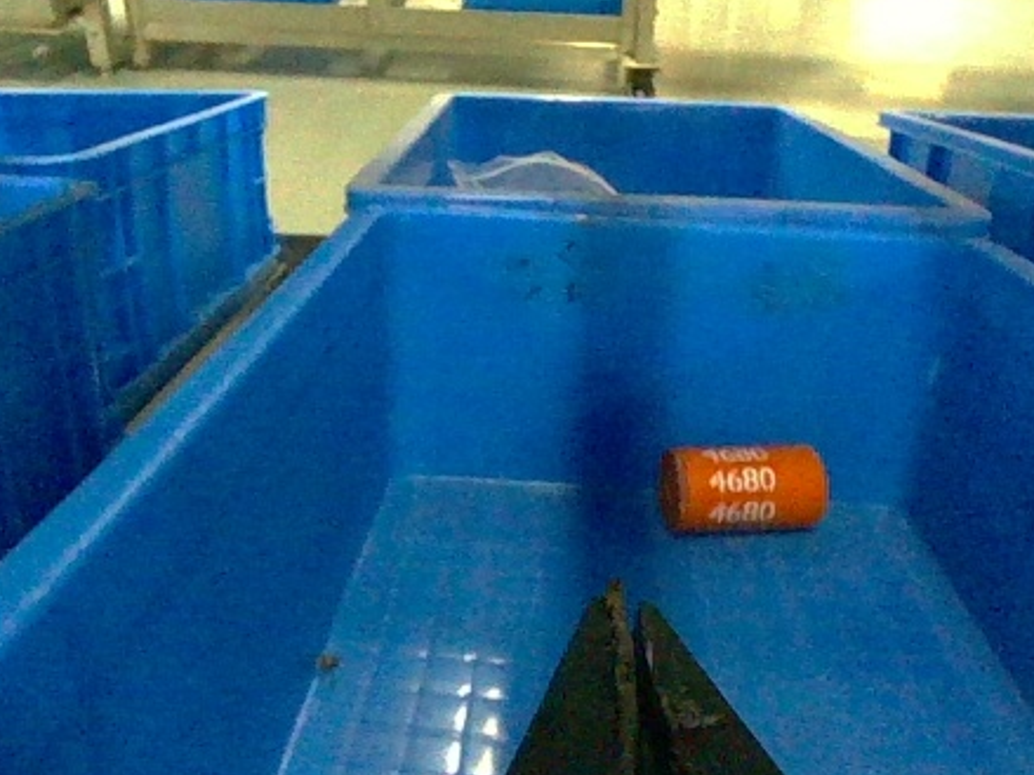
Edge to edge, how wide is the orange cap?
Roughly 1.7 in.
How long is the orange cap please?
Roughly 3.4 in.
